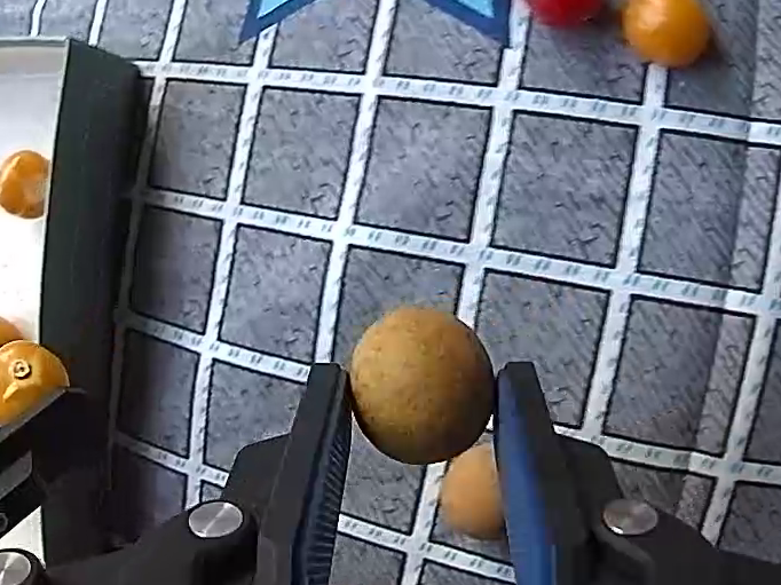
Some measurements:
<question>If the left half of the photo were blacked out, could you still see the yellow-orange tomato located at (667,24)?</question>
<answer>yes</answer>
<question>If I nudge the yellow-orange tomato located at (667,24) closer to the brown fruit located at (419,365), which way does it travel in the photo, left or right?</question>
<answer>left</answer>
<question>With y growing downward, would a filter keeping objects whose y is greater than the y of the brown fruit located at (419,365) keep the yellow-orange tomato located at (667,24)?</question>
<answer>no</answer>
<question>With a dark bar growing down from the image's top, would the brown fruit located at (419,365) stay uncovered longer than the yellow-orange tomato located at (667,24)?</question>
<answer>yes</answer>
